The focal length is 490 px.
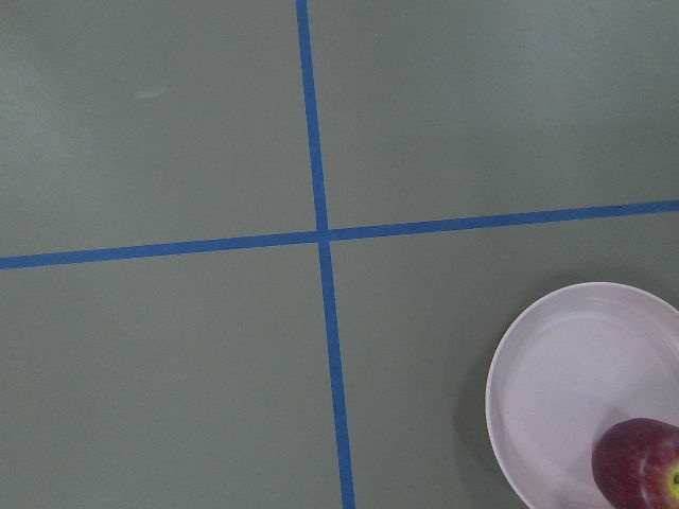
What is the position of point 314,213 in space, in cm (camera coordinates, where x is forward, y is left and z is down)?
(43.5, 2.2, -3.8)

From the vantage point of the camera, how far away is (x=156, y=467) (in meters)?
0.40

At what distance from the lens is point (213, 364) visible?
0.41m

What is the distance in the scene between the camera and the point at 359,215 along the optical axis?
1.432 ft

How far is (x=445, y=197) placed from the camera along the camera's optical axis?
1.451 feet

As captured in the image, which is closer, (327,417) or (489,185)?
(327,417)

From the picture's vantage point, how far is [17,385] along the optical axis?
402mm

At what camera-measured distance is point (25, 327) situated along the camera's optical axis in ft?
1.34

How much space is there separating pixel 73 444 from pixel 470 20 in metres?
0.52

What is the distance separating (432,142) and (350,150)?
0.247 feet

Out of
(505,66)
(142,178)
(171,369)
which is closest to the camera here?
(171,369)

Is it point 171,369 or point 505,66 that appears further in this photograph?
point 505,66

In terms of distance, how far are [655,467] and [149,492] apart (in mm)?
377

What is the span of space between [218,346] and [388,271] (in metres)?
0.16

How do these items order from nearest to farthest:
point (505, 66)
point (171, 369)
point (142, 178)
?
point (171, 369), point (142, 178), point (505, 66)

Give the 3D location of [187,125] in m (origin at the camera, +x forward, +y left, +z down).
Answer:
(0.444, 0.137, -0.118)

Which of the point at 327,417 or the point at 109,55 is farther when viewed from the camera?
the point at 109,55

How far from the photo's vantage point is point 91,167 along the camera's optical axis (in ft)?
1.43

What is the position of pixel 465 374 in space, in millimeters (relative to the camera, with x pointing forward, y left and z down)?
(417, -106, 100)

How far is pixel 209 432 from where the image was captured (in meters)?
0.40

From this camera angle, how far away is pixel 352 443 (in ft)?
1.32

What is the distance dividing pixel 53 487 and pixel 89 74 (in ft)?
1.17
